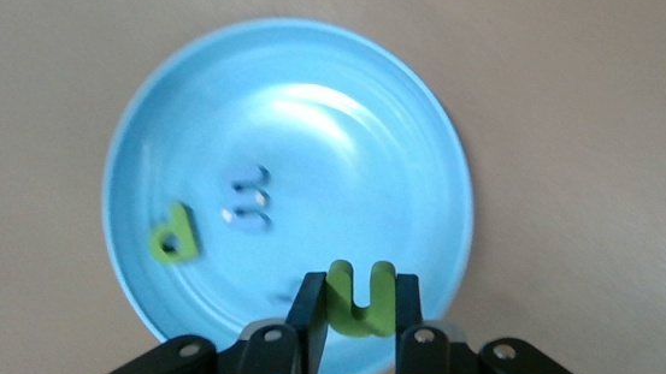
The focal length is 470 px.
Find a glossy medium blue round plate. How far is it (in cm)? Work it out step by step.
Position in the image: (282, 146)
Endpoints: (103, 204), (462, 152)
Apparent size = √((462 - 103)² + (204 - 152)²) = 363 px
Physical size ≈ 19.6 cm
Distance from the camera = focal length × physical size / apparent size = 470 × 19.6 / 363 = 25.4 cm
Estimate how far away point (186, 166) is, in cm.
27.1
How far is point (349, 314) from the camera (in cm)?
14.8
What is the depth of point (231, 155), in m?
0.270
